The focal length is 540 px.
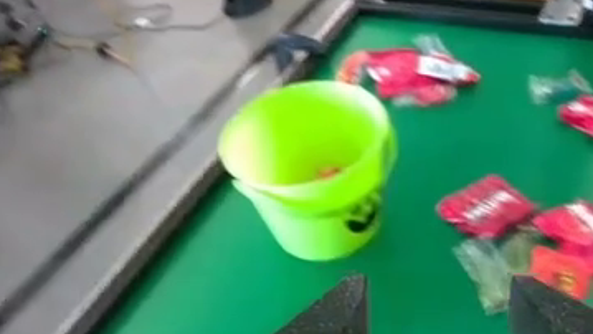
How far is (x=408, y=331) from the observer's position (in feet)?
1.43

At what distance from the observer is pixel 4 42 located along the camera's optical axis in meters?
3.09

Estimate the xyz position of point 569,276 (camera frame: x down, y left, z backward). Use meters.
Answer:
(0.094, -0.234, -0.423)

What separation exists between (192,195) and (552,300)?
54.5 cm

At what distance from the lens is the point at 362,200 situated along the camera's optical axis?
1.520 ft

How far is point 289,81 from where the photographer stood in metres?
0.74

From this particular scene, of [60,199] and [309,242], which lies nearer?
[309,242]

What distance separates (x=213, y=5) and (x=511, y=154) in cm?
272.9

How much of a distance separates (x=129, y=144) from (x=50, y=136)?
39.6cm

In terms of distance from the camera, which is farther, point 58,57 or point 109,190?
point 58,57

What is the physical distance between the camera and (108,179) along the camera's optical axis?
2129mm

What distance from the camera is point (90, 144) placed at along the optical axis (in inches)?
91.50

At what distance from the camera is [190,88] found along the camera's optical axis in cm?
249.7

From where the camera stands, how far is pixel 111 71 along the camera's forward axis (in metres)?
2.75

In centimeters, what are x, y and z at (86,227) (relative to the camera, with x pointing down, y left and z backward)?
(21.0, 69.5, -195.5)

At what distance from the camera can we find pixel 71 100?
2623mm

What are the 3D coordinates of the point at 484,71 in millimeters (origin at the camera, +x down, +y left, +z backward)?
(-125, -248, -683)

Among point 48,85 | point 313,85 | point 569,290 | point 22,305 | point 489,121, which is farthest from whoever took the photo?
point 48,85

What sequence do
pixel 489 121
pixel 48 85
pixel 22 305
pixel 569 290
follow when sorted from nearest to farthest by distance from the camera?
pixel 569 290, pixel 489 121, pixel 22 305, pixel 48 85

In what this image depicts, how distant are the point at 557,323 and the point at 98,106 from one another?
2.62 m

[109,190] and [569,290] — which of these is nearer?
[569,290]

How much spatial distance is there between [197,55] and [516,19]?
6.976 ft

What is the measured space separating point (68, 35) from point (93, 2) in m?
0.36
